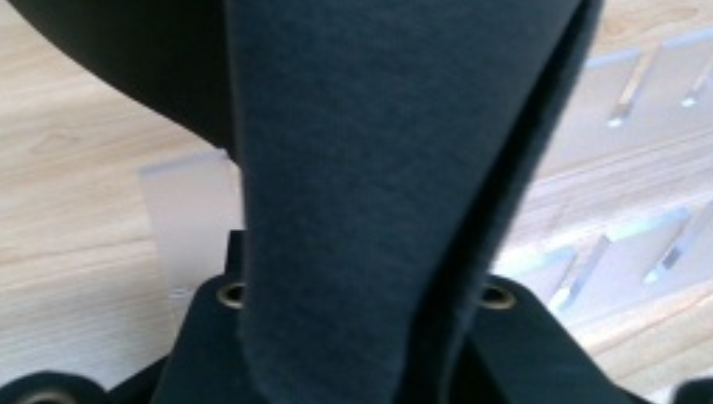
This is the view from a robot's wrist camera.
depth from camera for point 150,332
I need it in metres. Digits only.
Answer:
0.213
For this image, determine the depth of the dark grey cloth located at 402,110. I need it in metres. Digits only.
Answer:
0.056
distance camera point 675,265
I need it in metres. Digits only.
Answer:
0.215
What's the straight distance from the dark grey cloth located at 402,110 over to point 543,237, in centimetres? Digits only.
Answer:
21.6
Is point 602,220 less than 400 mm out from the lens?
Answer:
Yep
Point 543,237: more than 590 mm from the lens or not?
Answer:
Nope
